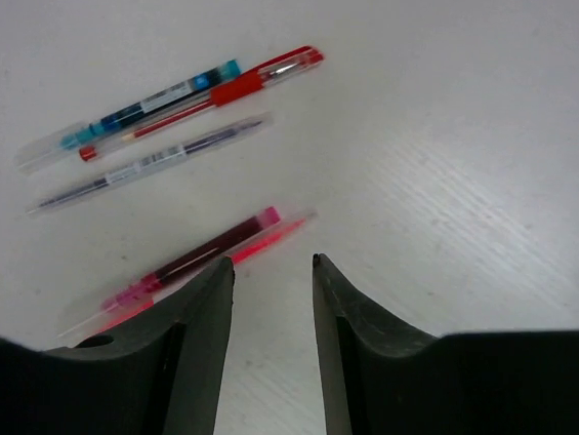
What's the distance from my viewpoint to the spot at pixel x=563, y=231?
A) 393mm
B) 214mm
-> B)
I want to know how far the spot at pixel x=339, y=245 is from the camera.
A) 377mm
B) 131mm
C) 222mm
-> C)
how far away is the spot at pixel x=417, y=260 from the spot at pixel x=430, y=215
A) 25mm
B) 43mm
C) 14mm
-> A)
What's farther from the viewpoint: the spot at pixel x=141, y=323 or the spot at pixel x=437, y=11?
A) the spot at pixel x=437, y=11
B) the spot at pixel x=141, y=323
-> A)
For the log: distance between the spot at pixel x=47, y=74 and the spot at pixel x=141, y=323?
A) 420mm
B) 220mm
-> B)
